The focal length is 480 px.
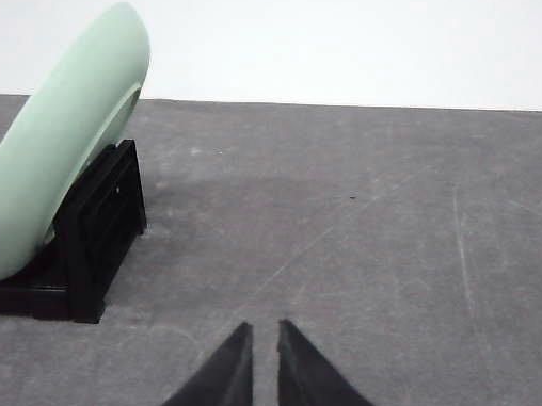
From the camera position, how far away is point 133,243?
1.250 ft

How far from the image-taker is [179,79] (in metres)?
0.698

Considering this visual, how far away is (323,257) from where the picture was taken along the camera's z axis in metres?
0.369

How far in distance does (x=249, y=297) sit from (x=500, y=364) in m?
0.158

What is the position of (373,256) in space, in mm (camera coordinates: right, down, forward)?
(80, 41, 372)

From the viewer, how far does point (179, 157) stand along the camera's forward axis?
1.738 feet

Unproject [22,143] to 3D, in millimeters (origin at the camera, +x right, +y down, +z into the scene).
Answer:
(-111, -27, 218)

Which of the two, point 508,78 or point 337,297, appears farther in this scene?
point 508,78

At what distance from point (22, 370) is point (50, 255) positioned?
0.235 feet

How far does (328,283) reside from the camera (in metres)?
0.341

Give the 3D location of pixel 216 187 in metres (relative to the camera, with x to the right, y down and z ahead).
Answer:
(-0.054, -0.016, 0.469)

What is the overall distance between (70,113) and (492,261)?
1.019 ft

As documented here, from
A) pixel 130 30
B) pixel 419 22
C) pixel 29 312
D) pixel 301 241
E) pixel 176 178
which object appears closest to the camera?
pixel 130 30

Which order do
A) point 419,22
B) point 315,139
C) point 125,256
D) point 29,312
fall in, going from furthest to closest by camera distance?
point 419,22 > point 315,139 > point 125,256 > point 29,312

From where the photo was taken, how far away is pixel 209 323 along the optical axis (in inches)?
11.92

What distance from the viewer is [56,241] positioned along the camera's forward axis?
11.55 inches

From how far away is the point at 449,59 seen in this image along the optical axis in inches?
26.34

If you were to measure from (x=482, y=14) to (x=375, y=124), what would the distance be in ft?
0.649

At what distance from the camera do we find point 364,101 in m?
0.701

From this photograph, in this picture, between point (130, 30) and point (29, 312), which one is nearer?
point (130, 30)

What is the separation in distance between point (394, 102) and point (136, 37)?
1.628 ft

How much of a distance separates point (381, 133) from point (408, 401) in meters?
0.404

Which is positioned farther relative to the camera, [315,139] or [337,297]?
[315,139]
